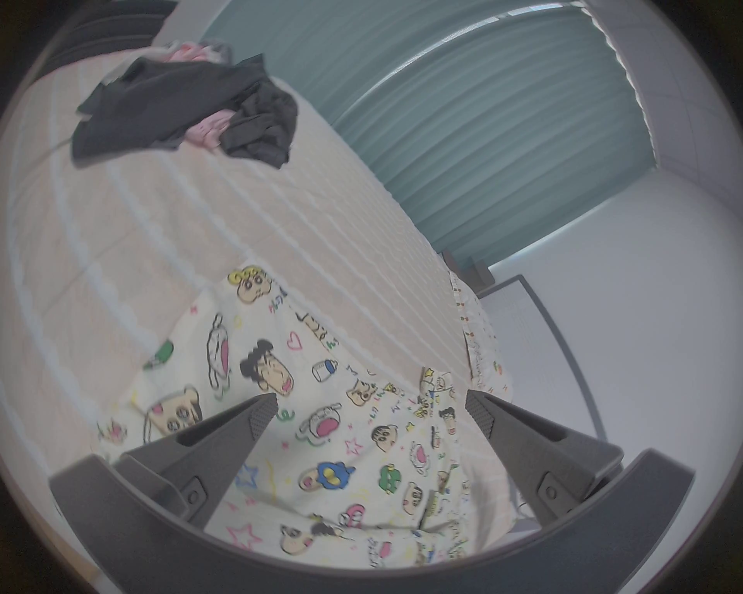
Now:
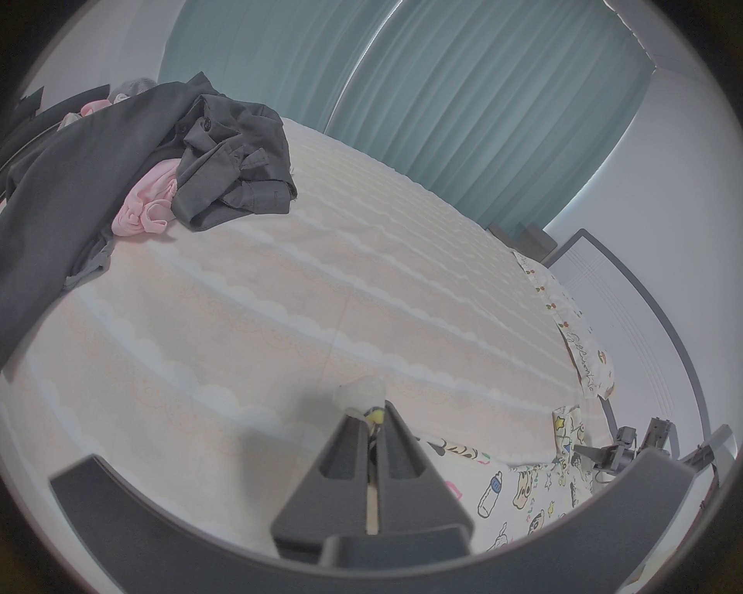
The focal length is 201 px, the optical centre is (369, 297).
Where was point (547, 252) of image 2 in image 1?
[484, 286]
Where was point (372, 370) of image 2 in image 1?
[291, 249]
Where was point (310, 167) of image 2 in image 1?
[305, 148]
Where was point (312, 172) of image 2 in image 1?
[305, 151]
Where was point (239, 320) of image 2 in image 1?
[238, 200]
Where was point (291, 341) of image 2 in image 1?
[258, 218]
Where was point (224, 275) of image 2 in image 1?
[237, 181]
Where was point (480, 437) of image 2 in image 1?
[341, 318]
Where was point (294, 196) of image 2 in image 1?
[286, 161]
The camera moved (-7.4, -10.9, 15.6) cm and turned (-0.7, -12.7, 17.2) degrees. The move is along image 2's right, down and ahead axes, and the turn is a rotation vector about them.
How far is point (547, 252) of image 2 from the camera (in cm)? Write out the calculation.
Same point in image 1: (484, 286)
Lens distortion: too large to triangulate
Estimated depth: about 104.8 cm
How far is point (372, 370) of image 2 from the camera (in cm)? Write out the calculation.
Same point in image 1: (291, 249)
Lens distortion: small
Without the rotation = (291, 249) rotated by (0.7, 12.7, -17.2) degrees = (328, 267)
Shift in y = 267 - 370 = -103 px
Pixels from centre = 267 - 297 = -30 px
Depth = (focal length * move down - pixels from centre * move ahead) / shift = (201 * (-10.9) - (-30) * 15.6) / (-103) = (-2190.9 - (-468)) / (-103) = -1722.9 / (-103) = 16.7 cm
